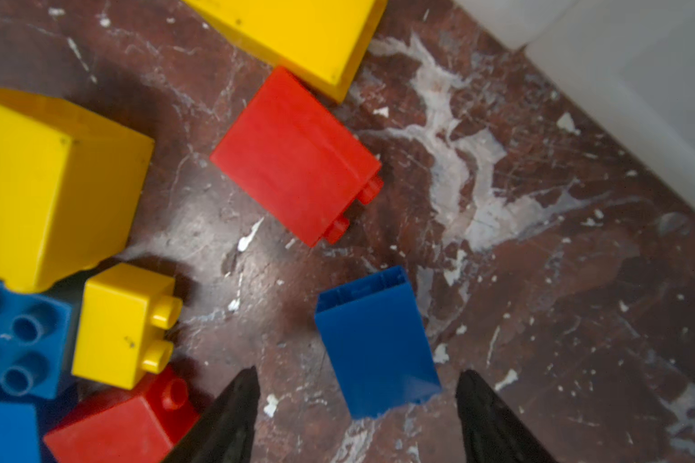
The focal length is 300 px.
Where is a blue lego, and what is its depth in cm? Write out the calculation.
Location: (377, 343)
Edges: (331, 362), (424, 328)
Size in pixels = sqrt((424 - 331)^2 + (362 - 328)^2) = 99 px
Actual size ≈ 3.1 cm
Distance = focal length * actual size / size in pixels = 300 * 3.1 / 99 = 9.4 cm
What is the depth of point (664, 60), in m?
0.060
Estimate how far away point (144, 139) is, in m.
0.095
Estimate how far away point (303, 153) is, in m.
0.086
